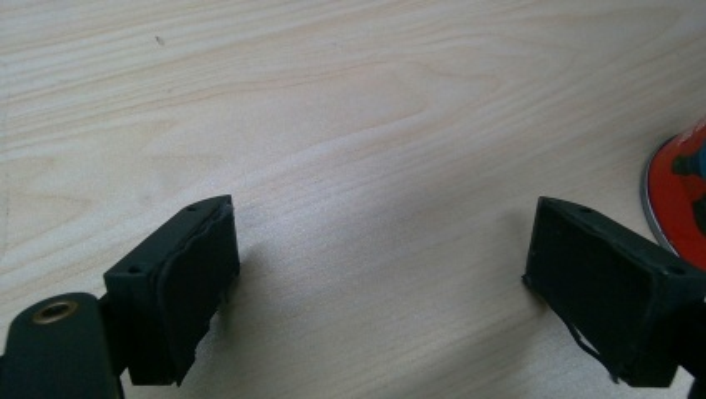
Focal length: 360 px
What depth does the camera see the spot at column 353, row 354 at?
9.4 cm.

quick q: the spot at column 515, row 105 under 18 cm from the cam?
Yes.

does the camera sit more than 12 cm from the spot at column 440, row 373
No.

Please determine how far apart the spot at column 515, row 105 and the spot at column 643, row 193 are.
4.9 cm.

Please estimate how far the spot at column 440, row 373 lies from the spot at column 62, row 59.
17.8 cm.

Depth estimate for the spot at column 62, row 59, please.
14.3 cm.

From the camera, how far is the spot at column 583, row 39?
14.8 cm.

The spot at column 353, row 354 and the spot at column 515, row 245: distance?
5.6 cm.

